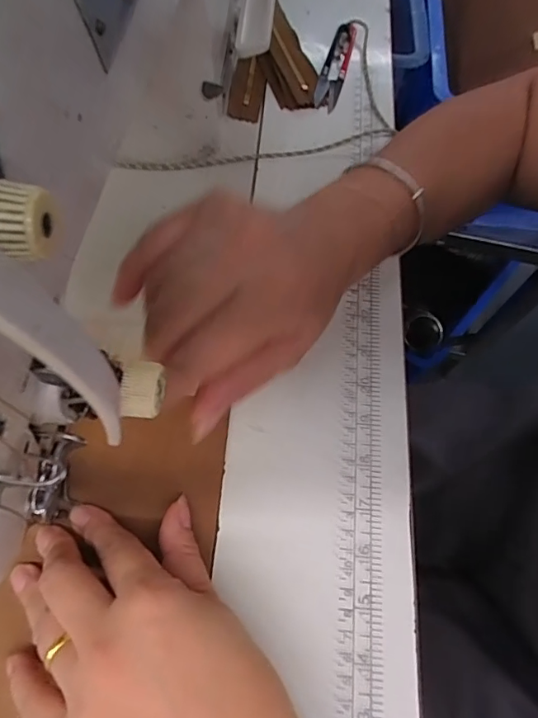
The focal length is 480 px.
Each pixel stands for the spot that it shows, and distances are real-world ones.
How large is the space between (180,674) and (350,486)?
0.443 feet

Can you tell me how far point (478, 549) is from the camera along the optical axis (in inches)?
17.00

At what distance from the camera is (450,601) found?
38.5 centimetres

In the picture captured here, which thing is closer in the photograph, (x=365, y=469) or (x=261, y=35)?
(x=365, y=469)

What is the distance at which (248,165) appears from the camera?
0.380 m

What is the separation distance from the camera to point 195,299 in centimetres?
19.9

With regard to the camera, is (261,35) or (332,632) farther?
(261,35)

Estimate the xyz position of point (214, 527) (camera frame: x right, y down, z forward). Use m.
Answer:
(-0.030, 0.095, 0.272)

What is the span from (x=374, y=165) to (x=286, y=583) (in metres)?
0.242

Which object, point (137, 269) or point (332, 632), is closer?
point (137, 269)

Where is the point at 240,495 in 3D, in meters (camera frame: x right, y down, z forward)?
(-0.016, 0.078, 0.277)

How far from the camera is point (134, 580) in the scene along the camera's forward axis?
20.8 cm

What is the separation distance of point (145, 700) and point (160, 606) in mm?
32

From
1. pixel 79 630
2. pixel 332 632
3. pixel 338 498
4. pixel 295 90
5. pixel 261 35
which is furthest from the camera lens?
pixel 295 90

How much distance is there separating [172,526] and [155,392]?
0.381 ft

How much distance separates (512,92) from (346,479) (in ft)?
0.932

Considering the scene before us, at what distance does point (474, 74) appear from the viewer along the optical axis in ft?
2.247

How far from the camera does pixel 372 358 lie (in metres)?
0.319

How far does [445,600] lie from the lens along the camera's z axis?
1.268ft

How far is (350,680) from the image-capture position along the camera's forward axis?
0.245 m

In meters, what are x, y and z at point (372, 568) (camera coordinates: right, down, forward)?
(0.057, 0.115, 0.266)

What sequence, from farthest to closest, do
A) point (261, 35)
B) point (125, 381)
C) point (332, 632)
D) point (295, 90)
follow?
point (295, 90)
point (261, 35)
point (332, 632)
point (125, 381)
